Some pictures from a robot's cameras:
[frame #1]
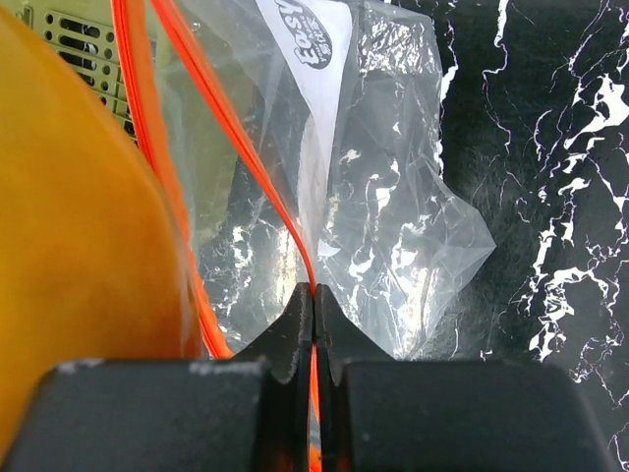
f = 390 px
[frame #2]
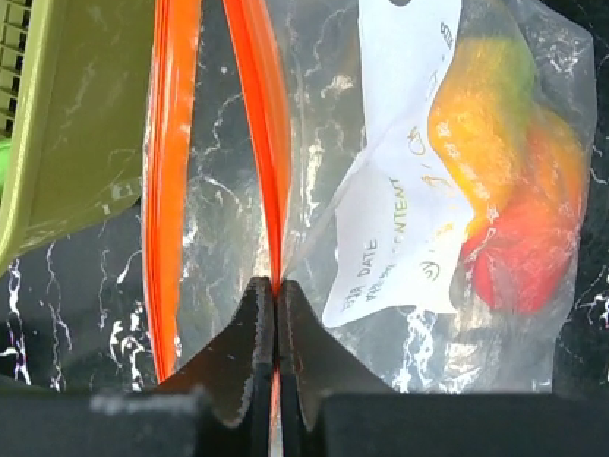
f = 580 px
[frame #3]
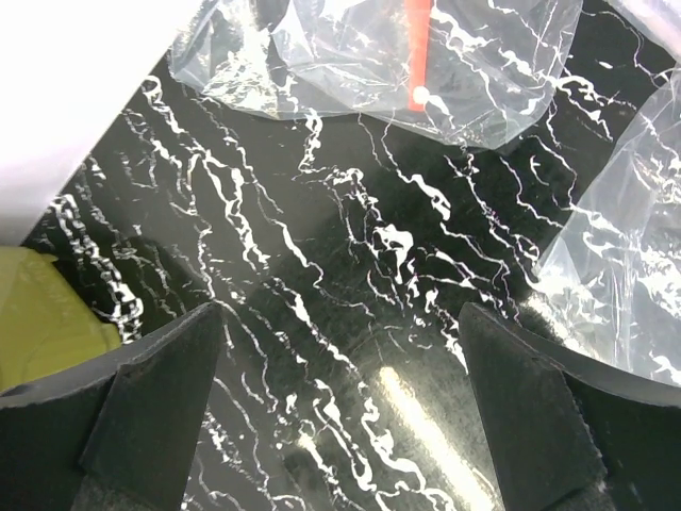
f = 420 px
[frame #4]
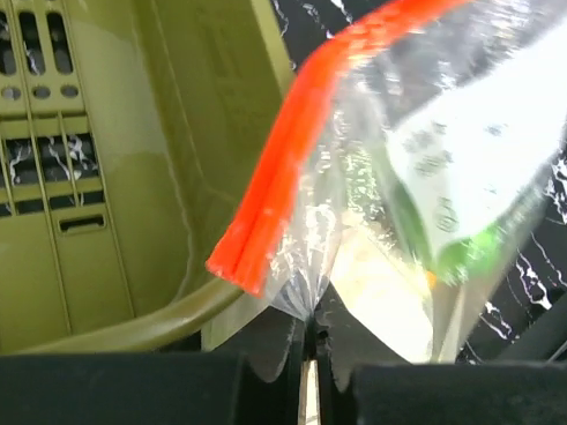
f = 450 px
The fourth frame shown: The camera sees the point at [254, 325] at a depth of 99 millimeters.
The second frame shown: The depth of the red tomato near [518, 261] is 319 millimeters.
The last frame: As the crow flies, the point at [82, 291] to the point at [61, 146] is 91 millimeters.
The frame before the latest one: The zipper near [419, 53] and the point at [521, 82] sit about 95 millimeters from each other.
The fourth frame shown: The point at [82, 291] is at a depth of 254 millimeters.
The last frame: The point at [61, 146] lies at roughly 282 millimeters from the camera.
